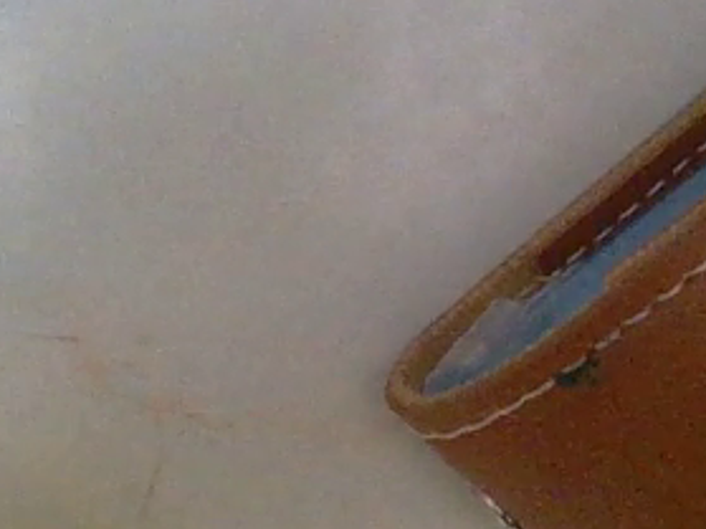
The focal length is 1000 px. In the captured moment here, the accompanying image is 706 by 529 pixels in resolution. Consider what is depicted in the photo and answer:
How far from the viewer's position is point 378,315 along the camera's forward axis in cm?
8.8

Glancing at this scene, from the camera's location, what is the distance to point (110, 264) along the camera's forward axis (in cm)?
8.3

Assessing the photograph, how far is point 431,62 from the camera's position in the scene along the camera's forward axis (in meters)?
0.083

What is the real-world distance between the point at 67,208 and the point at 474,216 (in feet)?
0.111

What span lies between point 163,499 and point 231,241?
0.080 feet

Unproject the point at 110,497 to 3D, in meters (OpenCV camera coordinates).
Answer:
(-0.021, 0.020, 0.089)

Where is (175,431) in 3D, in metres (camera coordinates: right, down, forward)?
(-0.015, 0.014, 0.088)

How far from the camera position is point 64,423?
87 mm

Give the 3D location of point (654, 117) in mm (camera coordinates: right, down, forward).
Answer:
(27, -13, 87)

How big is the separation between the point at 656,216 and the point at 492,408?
0.020 metres

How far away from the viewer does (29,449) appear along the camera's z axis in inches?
3.42

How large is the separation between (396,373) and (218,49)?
1.23 inches

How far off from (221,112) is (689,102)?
4.1 cm

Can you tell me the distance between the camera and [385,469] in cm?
9.2

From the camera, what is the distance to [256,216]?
84 mm

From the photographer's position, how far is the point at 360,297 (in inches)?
3.44

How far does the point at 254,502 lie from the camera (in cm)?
9.1

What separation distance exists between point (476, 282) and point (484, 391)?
0.014 metres
